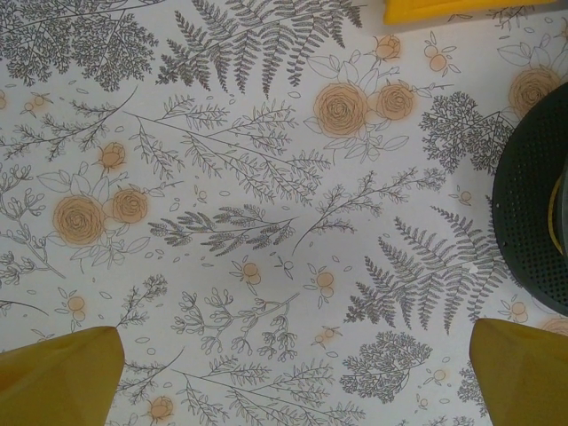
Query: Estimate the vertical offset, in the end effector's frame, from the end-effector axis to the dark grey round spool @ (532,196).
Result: Go 3.0 cm down.
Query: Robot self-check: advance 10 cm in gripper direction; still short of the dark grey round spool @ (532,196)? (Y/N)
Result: Y
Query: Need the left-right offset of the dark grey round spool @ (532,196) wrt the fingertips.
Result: It's 18.4 cm right.
